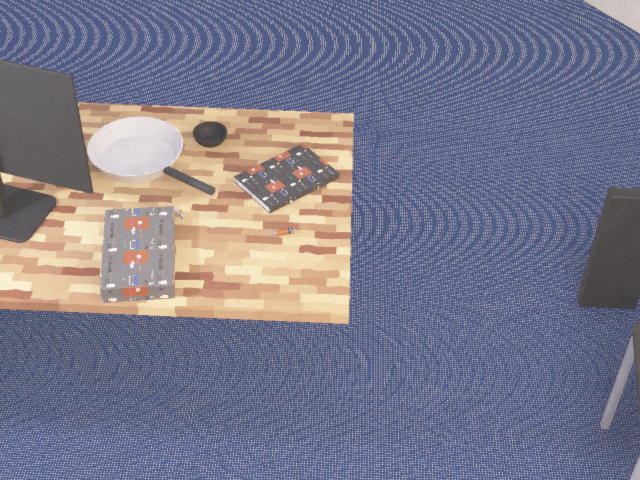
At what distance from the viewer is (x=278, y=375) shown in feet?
10.490

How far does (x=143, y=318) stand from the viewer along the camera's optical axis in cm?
335.7

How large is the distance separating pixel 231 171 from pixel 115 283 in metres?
0.494

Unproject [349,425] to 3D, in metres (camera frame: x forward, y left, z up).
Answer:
(3.065, -0.089, -0.561)

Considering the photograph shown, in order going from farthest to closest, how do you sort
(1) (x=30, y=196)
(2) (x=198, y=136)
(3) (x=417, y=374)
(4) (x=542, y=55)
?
(4) (x=542, y=55) > (3) (x=417, y=374) > (2) (x=198, y=136) > (1) (x=30, y=196)

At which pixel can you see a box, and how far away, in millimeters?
(138,254), 2278 millimeters

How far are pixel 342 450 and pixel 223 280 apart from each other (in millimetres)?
933

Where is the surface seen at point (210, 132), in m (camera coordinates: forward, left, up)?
(2.661, 0.287, 0.282)

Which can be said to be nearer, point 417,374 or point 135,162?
point 135,162

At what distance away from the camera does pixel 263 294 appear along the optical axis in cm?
226.0

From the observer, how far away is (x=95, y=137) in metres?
2.588

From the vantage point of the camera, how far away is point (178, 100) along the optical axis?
423.3cm

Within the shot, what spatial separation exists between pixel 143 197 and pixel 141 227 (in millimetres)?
163

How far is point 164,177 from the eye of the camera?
2541 mm

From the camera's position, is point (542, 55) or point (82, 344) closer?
point (82, 344)

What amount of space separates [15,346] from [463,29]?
2.536 metres

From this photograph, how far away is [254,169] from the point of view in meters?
2.544

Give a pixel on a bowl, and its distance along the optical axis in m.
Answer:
(210, 134), 2.660 m

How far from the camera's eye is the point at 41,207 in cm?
243.6
